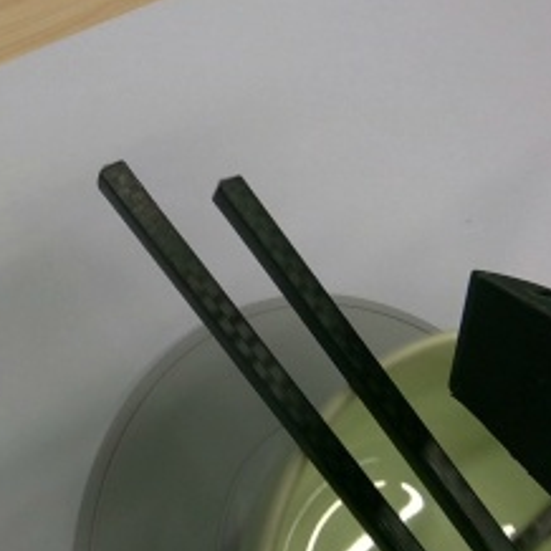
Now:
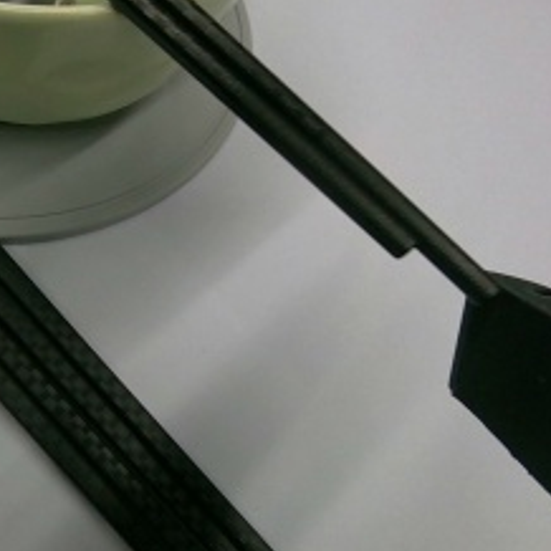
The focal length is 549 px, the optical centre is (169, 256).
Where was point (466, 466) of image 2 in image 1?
out of view
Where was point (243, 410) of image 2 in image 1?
out of view
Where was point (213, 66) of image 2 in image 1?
moved
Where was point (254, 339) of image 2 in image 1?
out of view
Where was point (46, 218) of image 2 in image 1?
out of view
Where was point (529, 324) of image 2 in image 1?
on the gripper
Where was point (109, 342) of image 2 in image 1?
out of view
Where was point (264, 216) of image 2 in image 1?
out of view
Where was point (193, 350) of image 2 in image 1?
out of view
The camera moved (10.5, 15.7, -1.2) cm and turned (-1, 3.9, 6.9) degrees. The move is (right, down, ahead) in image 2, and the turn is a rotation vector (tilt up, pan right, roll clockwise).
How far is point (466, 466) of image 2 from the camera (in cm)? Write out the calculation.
Same point in image 1: out of view, so can't triangulate
Depth by eye ≈ 14.8 cm
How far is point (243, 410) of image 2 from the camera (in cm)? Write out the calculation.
Same point in image 1: out of view, so can't triangulate
Depth by eye ≈ 14.3 cm
